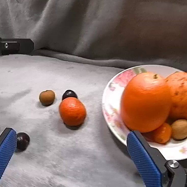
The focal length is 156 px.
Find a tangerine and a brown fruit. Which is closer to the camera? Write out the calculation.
Tangerine: at (72, 111), depth ≈ 20.4 cm
Brown fruit: at (181, 128), depth ≈ 15.2 cm
Depths: 15.2 < 20.4
Answer: brown fruit
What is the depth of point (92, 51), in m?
0.338
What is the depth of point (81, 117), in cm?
20.8
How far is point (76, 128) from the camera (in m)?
0.216
